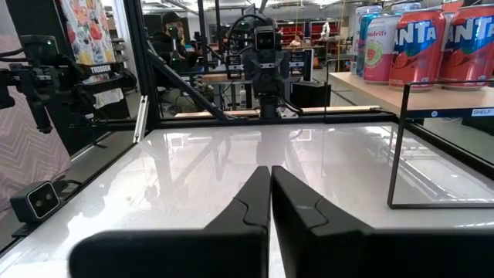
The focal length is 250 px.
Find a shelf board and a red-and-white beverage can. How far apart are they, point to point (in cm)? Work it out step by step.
Shelf board: at (453, 103), depth ≈ 32.5 cm
Red-and-white beverage can: at (380, 42), depth ≈ 45.1 cm
Difference in the image plane ≈ 13.1 cm
Depth difference = 45.1 - 32.5 = 12.6 cm
Straight-line distance = sqrt(difference in the image plane^2 + depth difference^2) = sqrt(13.1^2 + 12.6^2) = 18.2 cm
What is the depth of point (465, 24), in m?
0.37
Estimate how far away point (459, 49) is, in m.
0.38
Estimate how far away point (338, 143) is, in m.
0.60
